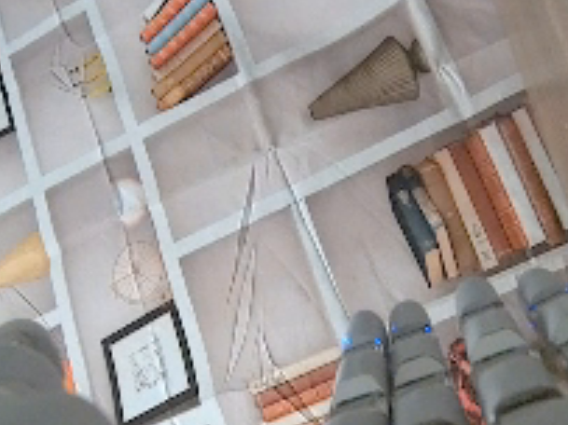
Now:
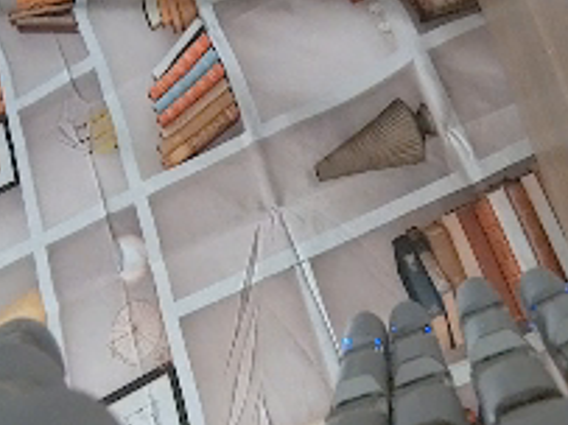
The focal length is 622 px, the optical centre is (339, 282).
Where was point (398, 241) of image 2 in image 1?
[392, 179]
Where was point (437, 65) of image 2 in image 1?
[429, 0]
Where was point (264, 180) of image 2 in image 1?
[259, 120]
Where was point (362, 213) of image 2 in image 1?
[356, 152]
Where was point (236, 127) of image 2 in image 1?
[229, 68]
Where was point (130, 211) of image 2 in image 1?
[126, 154]
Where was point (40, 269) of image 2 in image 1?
[40, 214]
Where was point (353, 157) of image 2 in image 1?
[347, 97]
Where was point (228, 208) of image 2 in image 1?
[223, 149]
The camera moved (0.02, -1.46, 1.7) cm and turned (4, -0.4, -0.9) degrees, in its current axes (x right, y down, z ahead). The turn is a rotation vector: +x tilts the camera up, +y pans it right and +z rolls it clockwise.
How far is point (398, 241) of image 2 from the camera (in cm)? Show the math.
Same point in image 1: (392, 179)
Lens distortion: small, but non-square pixels can throw off triangulation
Depth by eye ~ 64.1 cm
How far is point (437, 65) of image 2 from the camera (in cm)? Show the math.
Same point in image 1: (429, 0)
Lens distortion: small, but non-square pixels can throw off triangulation
Depth by eye ~ 67.5 cm
